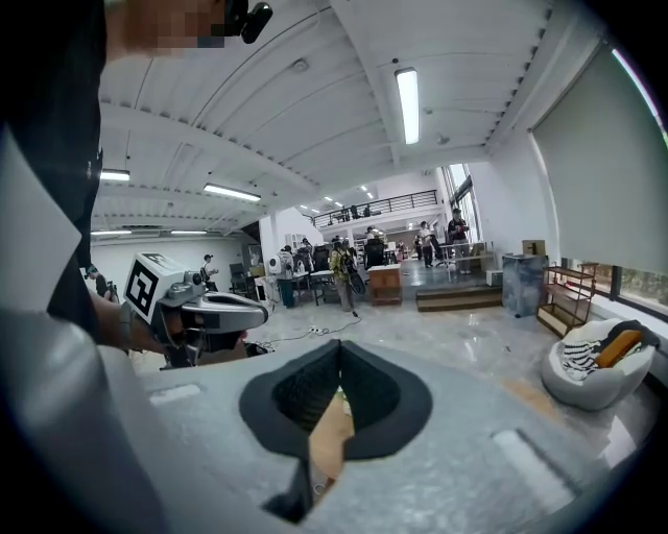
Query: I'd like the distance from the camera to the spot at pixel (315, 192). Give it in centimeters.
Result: 362.6 centimeters.
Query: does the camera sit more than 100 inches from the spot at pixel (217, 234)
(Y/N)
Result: Y.
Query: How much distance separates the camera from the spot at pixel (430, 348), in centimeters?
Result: 148.7 centimeters.
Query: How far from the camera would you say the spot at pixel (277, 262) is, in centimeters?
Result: 350.5 centimeters.
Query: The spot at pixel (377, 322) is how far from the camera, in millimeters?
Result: 2401 millimeters.
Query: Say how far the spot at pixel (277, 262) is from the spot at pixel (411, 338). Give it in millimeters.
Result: 3056 millimeters.
